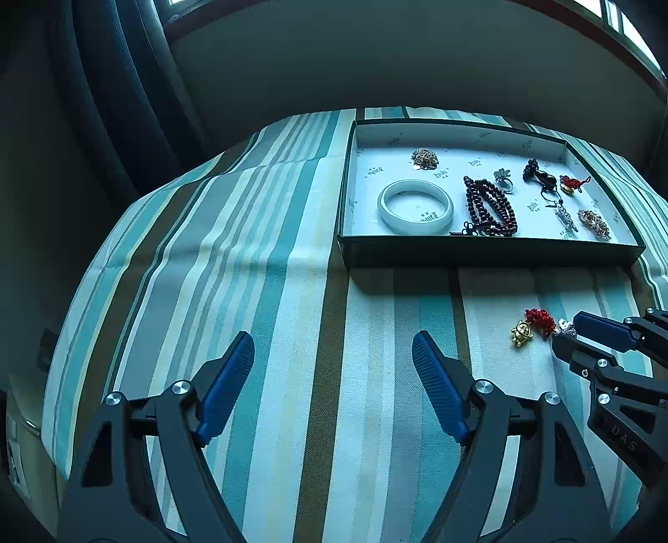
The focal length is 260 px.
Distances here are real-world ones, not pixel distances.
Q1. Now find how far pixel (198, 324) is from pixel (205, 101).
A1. 78.9 cm.

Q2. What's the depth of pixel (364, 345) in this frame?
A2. 15.9 cm.

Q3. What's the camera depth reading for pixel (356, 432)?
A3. 12.6 cm.

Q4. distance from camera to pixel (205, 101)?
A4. 61.8 cm.

